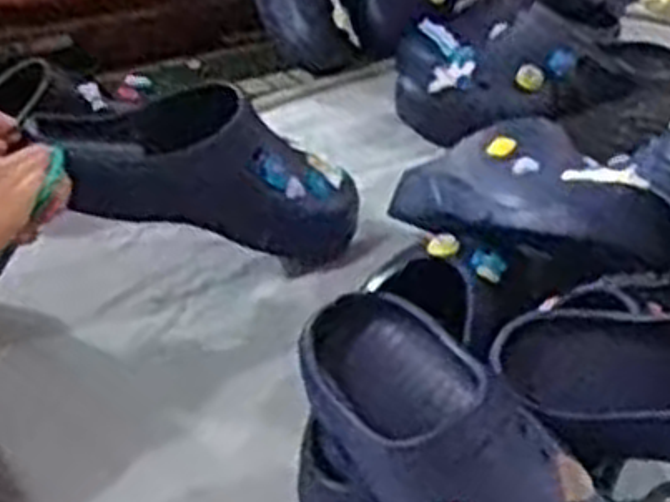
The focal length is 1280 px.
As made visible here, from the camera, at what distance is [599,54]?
1.318m

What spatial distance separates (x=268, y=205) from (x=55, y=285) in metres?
0.180

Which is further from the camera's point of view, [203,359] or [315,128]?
[315,128]

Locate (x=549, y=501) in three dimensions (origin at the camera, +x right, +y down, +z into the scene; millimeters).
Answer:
(114, 133, 670)

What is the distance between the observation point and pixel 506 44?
4.304ft

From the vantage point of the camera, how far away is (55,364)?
3.081 feet

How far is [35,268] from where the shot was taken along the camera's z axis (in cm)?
102.4

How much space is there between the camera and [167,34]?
1490 mm

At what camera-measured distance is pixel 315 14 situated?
1.435 meters

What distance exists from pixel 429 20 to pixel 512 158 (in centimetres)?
49.7

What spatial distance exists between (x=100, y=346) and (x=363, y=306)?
0.269 m

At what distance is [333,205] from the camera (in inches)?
42.01

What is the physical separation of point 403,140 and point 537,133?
29.7 centimetres

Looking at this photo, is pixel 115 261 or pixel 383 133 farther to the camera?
pixel 383 133

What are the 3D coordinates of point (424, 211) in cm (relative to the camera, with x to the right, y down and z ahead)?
(7.1, -3.1, 100.4)

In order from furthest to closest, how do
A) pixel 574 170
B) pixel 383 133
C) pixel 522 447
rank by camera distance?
pixel 383 133 → pixel 574 170 → pixel 522 447

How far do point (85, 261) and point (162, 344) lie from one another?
0.128 m

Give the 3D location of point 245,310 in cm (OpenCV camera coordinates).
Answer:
(-7.2, 4.7, 102.4)

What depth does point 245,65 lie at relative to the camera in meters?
1.445

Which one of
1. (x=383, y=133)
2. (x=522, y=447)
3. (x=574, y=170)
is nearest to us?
(x=522, y=447)

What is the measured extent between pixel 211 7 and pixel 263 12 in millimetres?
121

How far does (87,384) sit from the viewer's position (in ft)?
3.054

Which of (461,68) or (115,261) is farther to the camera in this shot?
(461,68)
